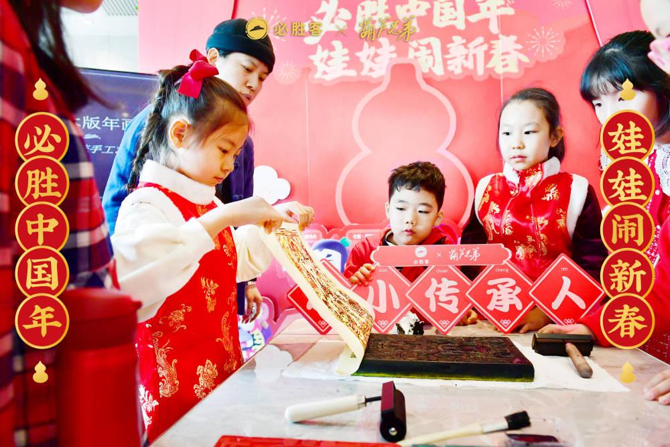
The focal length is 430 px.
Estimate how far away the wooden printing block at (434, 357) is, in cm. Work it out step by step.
Edges: (362, 358), (532, 363)
Real size ≈ 35.7 cm
Size in the image = √((532 − 362)² + (363 − 358)²) = 170 px
Depth = focal length × real size / size in the image = 430 × 35.7 / 170 = 90.3 cm
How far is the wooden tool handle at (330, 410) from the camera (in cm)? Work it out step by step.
Edges: (284, 415), (365, 402)
Real size ≈ 13.4 cm
Size in the image = √((365 − 284)² + (415 − 402)²) = 82 px
Depth = focal length × real size / size in the image = 430 × 13.4 / 82 = 70.3 cm
